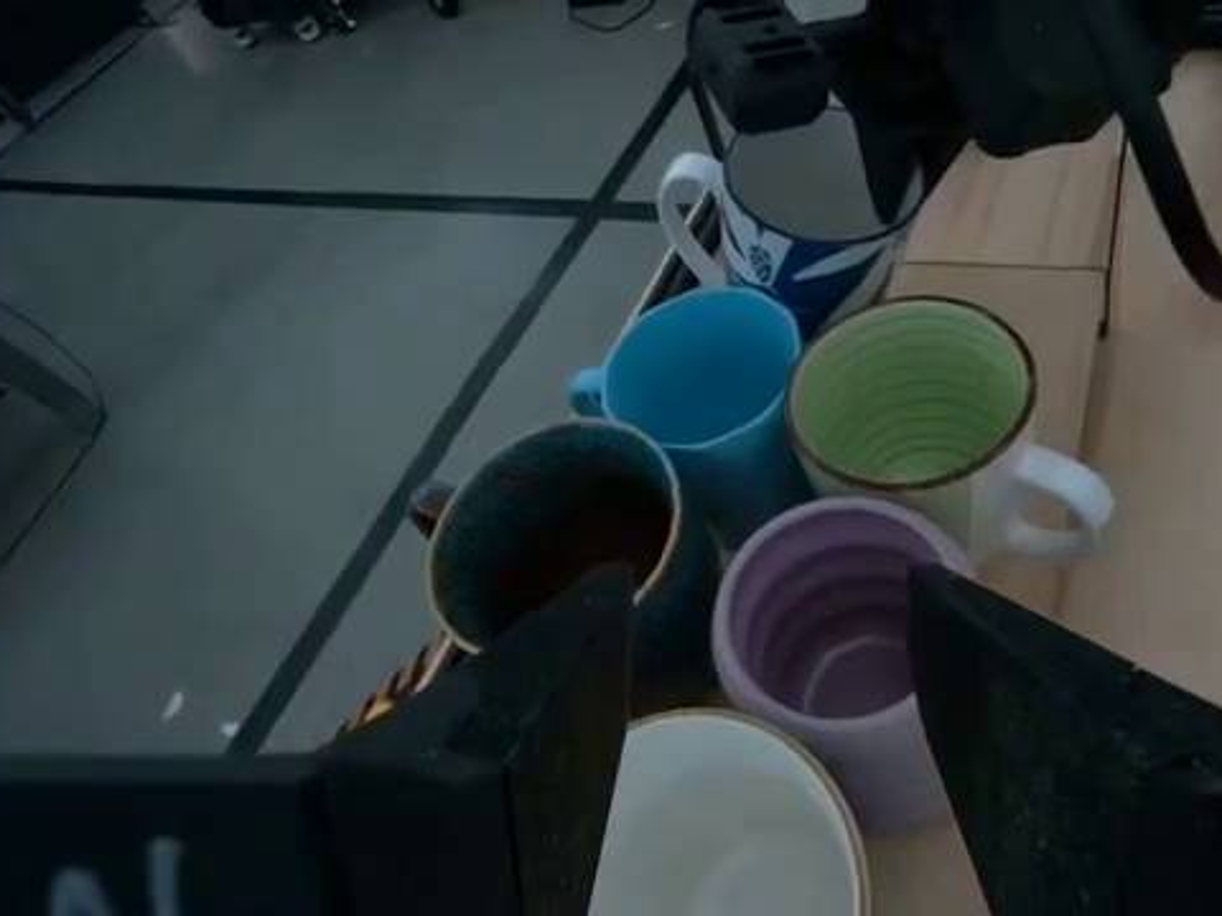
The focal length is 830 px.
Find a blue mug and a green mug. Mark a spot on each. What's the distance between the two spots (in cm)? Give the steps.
Blue mug: pixel (813, 232), depth: about 33.2 cm
Green mug: pixel (915, 380), depth: about 32.3 cm
Offset across the image: about 7.2 cm
Depth offset = 33.2 - 32.3 = 0.9 cm
Total distance = sqrt(offset across the image^2 + depth offset^2) = sqrt(7.2^2 + 0.9^2) = 7.3 cm
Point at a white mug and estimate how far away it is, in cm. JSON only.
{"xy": [734, 838], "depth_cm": 22.8}
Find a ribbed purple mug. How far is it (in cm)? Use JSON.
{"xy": [813, 662], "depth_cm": 31.7}
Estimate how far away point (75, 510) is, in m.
2.168
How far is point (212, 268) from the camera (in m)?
2.709
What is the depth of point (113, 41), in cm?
397.3
